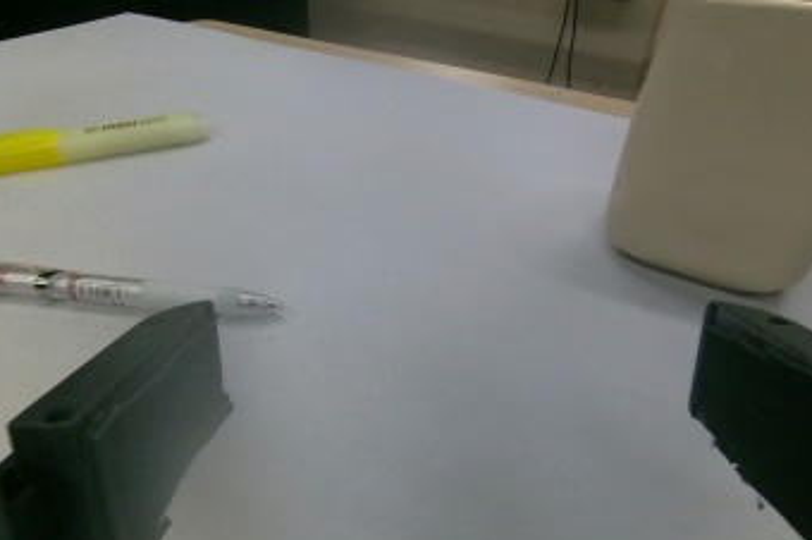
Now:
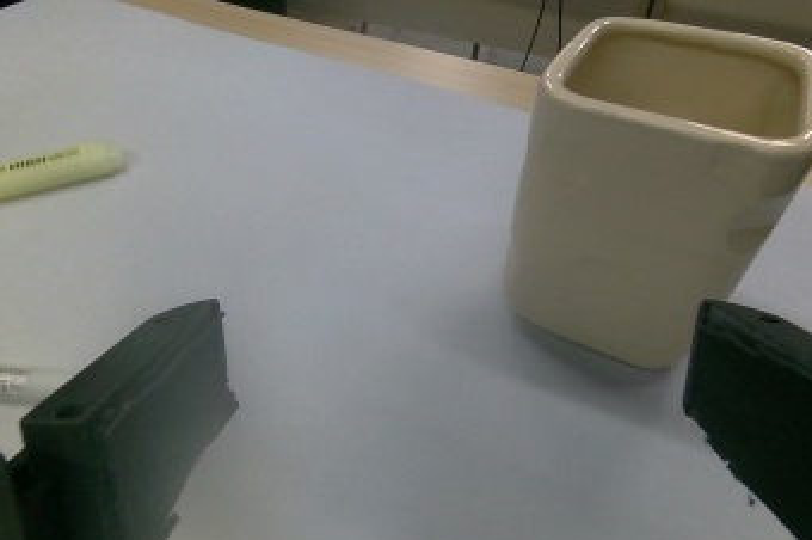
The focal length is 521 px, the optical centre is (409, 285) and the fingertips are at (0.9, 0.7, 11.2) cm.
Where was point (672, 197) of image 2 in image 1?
[808, 87]
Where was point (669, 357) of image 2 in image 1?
[781, 280]
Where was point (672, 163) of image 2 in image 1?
out of view
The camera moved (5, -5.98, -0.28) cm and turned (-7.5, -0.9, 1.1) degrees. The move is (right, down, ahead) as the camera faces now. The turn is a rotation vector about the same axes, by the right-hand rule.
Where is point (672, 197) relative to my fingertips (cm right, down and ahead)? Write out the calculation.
Match in image 1: (808, 87)
Lens distortion: small
Corrected for the turn = (808, 87) rotated by (7.5, 0.9, -1.1) degrees = (842, -7)
Disparity in y = -7 − 197 = -204 px
Pixels from centre = -7 − 285 = -292 px
Depth = (focal length × move down − pixels from centre × move ahead) / disparity = (521 × (-5.98) − (-292) × (-0.28)) / (-204) = (-3115.58 − 81.76) / (-204) = -3197.34 / (-204) = 15.7 cm
Right of the camera = (x − centre x) × depth / focal length = (672 − 409) × 15.7 / 521 = 7.9 cm
Down from the camera = (y − centre y) × depth / focal length = (197 − 285) × 15.7 / 521 = -2.7 cm
From the fingertips = (right, down, depth) − fingertips = (7.9, -2.7, 15.7) − (0.9, 0.7, 11.2) = (7.0, -3.4, 4.5) cm
Between the fingers? no
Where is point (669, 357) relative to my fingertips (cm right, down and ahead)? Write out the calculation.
Match in image 1: (781, 280)
Lens distortion: small
Corrected for the turn = (781, 280) rotated by (7.5, 0.9, -1.1) degrees = (797, 203)
Disparity in y = 203 − 357 = -154 px
Pixels from centre = 203 − 285 = -82 px
Depth = (focal length × move down − pixels from centre × move ahead) / disparity = (521 × (-5.98) − (-82) × (-0.28)) / (-154) = (-3115.58 − 22.96) / (-154) = -3138.54 / (-154) = 20.4 cm
Right of the camera = (x − centre x) × depth / focal length = (669 − 409) × 20.4 / 521 = 10.2 cm
Down from the camera = (y − centre y) × depth / focal length = (357 − 285) × 20.4 / 521 = 2.8 cm
From the fingertips = (right, down, depth) − fingertips = (10.2, 2.8, 20.4) − (0.9, 0.7, 11.2) = (9.3, 2.1, 9.2) cm
Between the fingers? no
